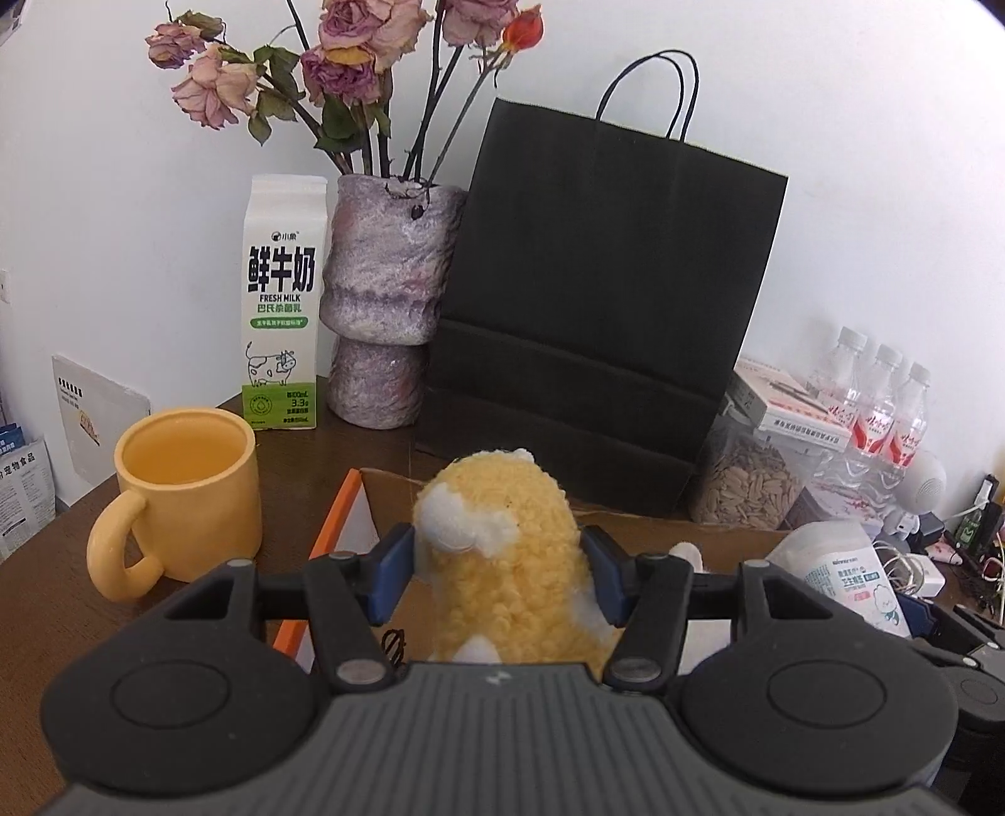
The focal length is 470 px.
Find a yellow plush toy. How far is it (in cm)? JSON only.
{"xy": [512, 553], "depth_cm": 12.1}
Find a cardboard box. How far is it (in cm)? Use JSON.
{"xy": [352, 534], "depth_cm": 24.4}
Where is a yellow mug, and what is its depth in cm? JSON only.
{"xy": [188, 495], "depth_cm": 20.8}
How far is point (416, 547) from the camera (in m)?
0.130
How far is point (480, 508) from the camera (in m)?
0.127
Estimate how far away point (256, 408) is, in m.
0.392
